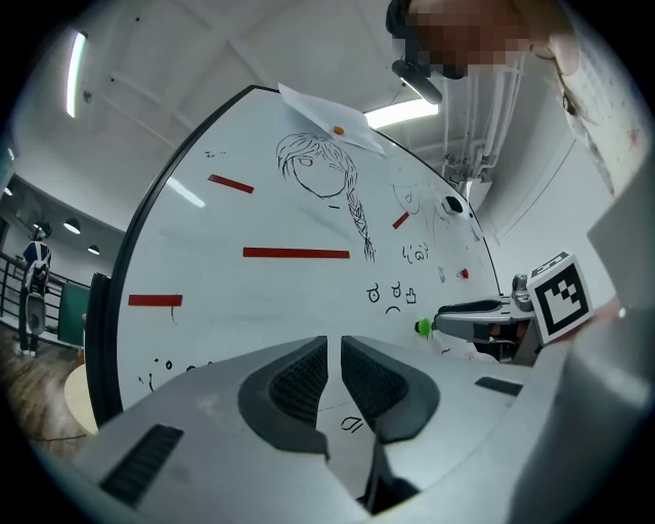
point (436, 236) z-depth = 34 centimeters
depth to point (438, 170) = 206 centimeters
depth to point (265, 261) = 16 centimeters
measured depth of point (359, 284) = 20 centimeters
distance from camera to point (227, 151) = 18 centimeters
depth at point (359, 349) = 9 centimeters
